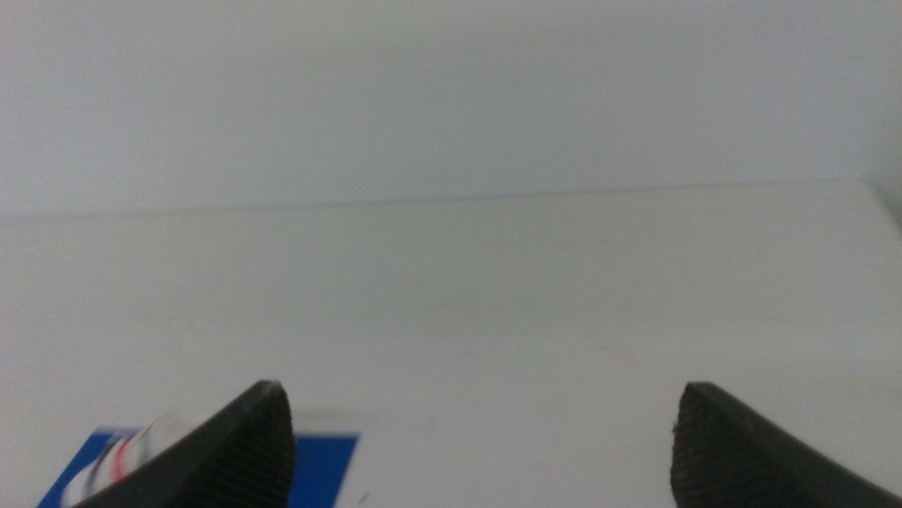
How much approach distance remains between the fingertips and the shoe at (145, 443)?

8.2in

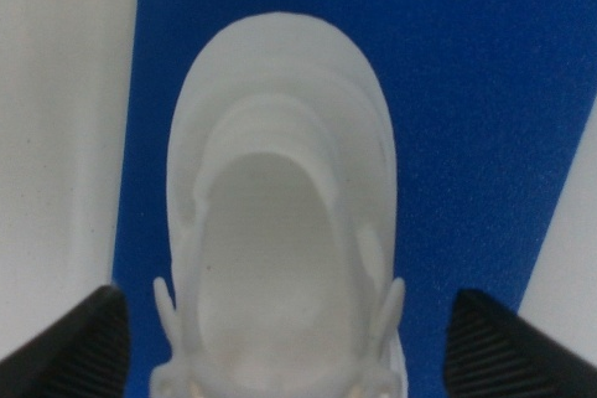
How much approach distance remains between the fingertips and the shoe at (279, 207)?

0.8in

